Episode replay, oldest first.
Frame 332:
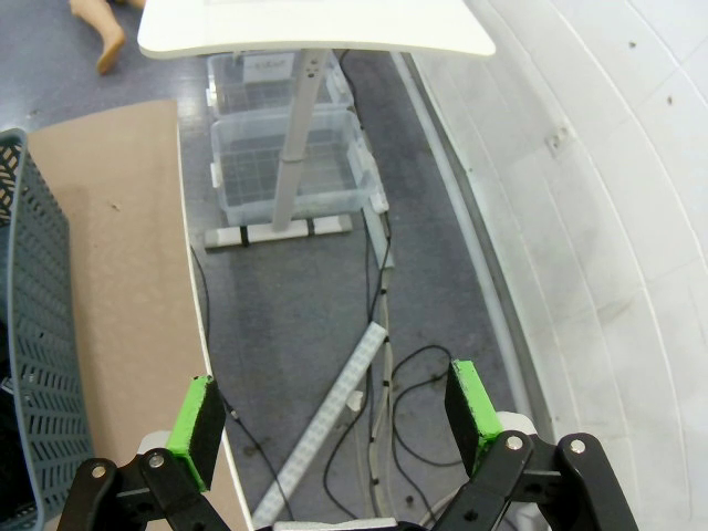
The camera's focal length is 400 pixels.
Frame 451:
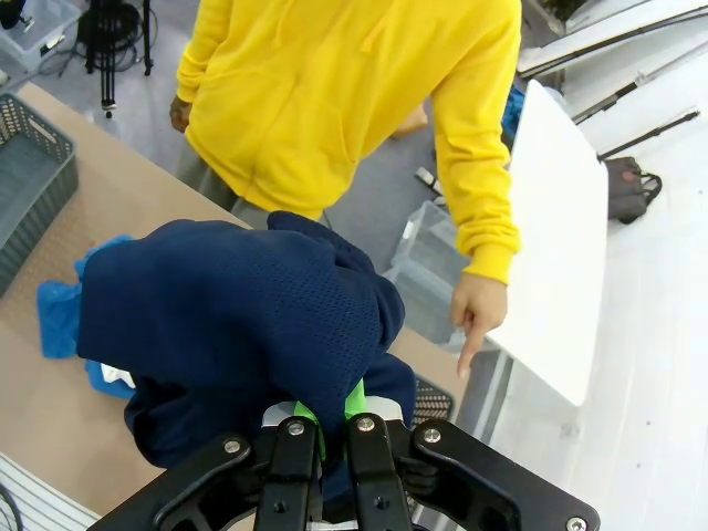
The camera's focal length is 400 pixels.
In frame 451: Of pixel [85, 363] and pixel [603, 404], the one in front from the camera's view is pixel [85, 363].
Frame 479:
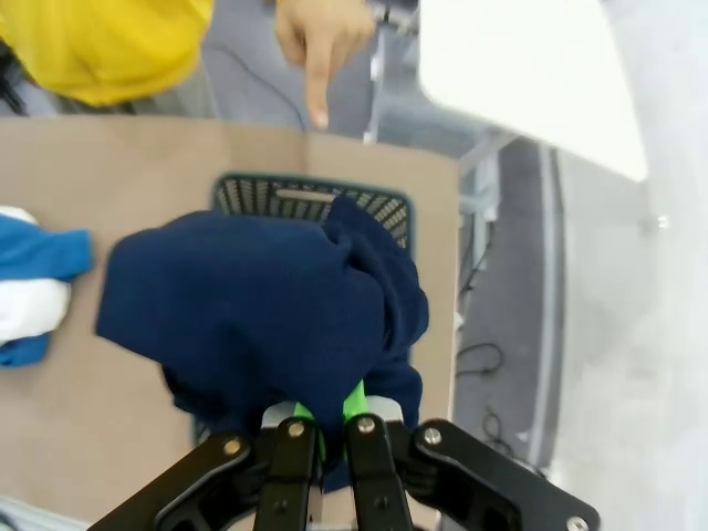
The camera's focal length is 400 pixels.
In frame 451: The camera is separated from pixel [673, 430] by 1.106m.
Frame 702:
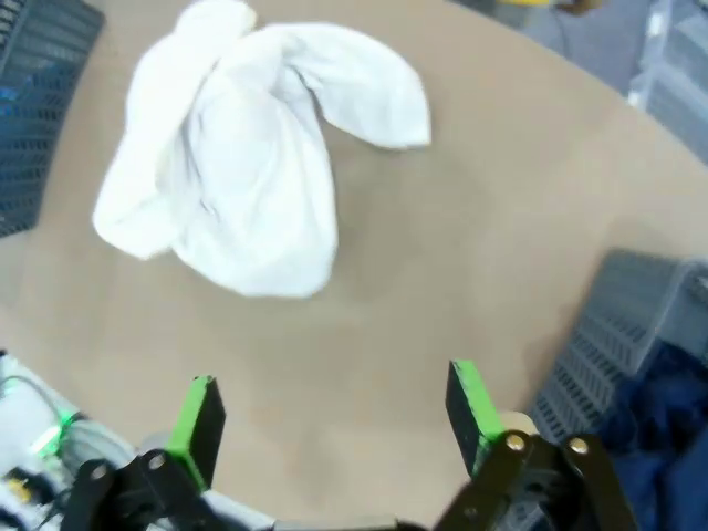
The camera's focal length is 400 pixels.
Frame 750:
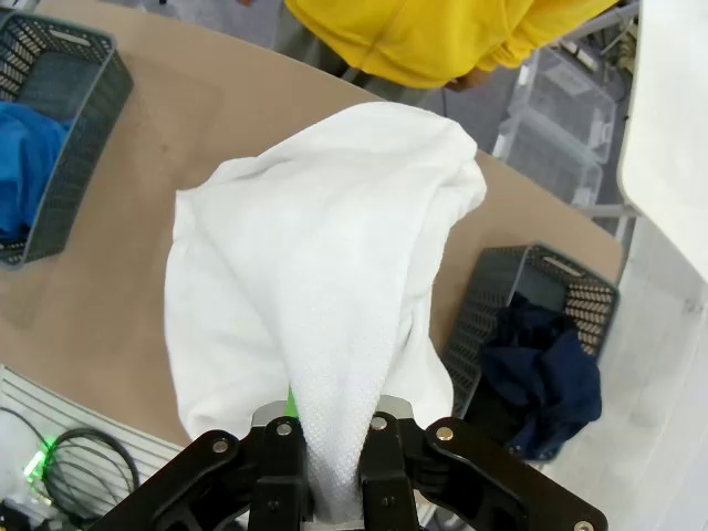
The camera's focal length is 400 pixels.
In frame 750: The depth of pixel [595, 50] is 1.638m.
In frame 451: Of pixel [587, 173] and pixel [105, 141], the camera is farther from pixel [587, 173].
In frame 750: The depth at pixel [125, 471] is 0.649m.
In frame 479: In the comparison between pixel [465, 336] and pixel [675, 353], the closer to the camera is pixel [675, 353].
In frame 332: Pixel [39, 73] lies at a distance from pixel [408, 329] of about 2.078m.
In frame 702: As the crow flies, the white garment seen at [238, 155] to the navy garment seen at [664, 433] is 0.363m.
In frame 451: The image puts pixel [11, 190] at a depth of 0.524m.
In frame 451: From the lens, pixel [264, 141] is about 0.683m away.
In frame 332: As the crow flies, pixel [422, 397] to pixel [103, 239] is 1.117m.
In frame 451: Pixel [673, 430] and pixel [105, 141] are 1.953m apart.
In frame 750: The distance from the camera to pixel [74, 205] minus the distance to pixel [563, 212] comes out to -0.193m.
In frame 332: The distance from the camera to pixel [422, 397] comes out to 1.260m.
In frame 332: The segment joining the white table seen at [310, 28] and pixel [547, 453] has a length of 0.601m.
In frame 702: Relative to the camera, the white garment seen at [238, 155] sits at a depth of 0.255m.
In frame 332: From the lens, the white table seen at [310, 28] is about 0.513m away.
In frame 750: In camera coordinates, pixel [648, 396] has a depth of 1.326m.
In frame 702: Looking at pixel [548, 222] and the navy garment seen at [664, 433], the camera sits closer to the navy garment seen at [664, 433].
